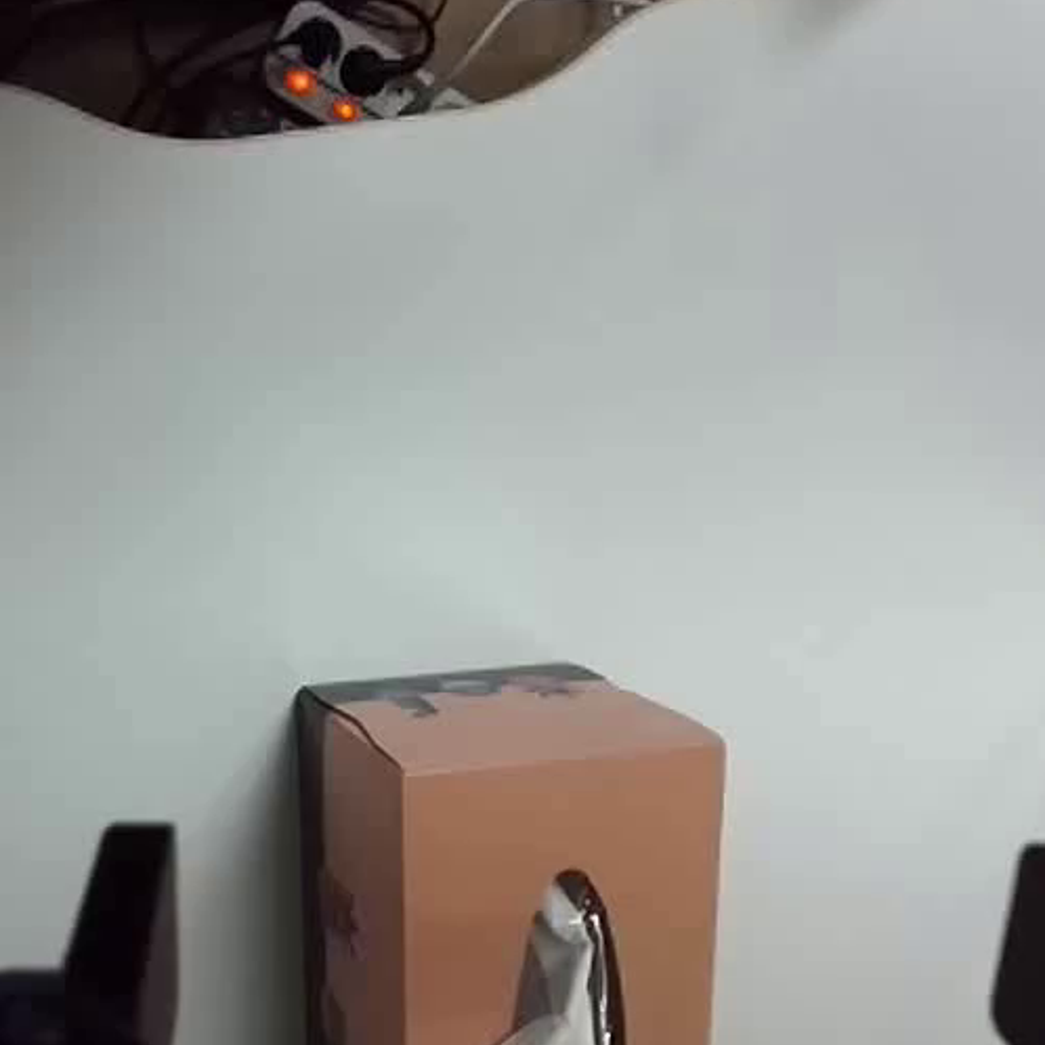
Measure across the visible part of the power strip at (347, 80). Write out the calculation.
Physical span ≈ 5.2 cm
Endpoints: (277, 38), (401, 112)
Span in pixels = √((401 - 277)² + (112 - 38)²) = 144 px
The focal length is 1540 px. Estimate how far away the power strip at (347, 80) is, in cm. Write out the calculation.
Depth = focal length · physical span / span in pixels = 1540 · 5.2 / 144 = 55.6 cm
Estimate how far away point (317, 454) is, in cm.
57.5
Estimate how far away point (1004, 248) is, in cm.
63.3
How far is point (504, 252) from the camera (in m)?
0.58
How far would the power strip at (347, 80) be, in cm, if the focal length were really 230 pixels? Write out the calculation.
Depth = focal length · physical span / span in pixels = 230 · 5.2 / 144 = 8.3 cm
